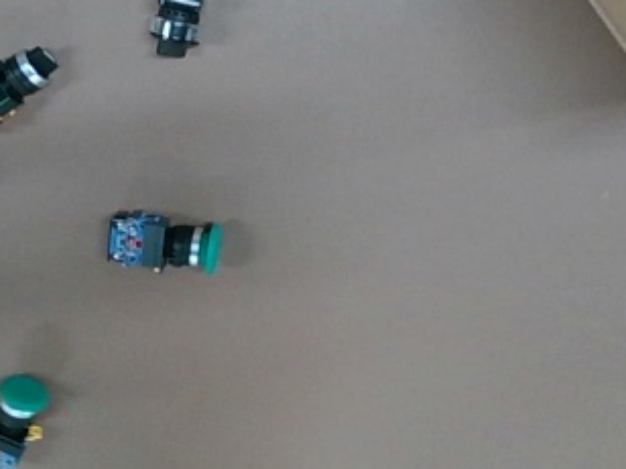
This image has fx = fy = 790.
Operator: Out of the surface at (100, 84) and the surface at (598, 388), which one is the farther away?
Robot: surface at (598, 388)
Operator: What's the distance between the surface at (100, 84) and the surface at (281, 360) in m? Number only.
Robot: 0.251
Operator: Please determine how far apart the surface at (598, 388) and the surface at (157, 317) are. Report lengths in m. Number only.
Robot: 0.354
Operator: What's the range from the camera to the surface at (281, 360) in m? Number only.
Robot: 0.620
